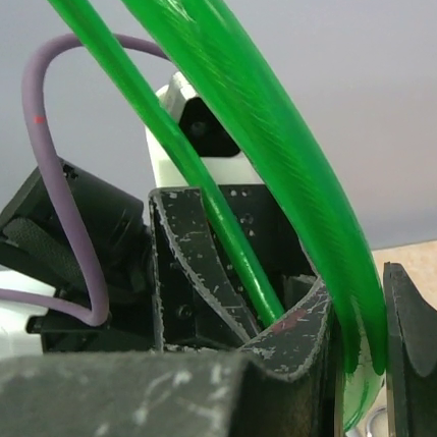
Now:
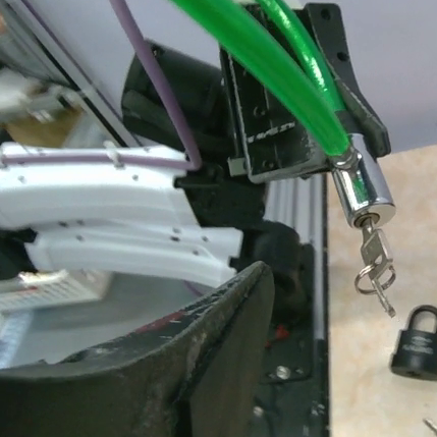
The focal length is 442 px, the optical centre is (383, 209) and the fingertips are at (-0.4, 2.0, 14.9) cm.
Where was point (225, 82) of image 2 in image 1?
[151, 222]
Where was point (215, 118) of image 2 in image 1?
[121, 257]
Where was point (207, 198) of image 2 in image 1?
[73, 345]
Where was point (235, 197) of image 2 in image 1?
[122, 346]
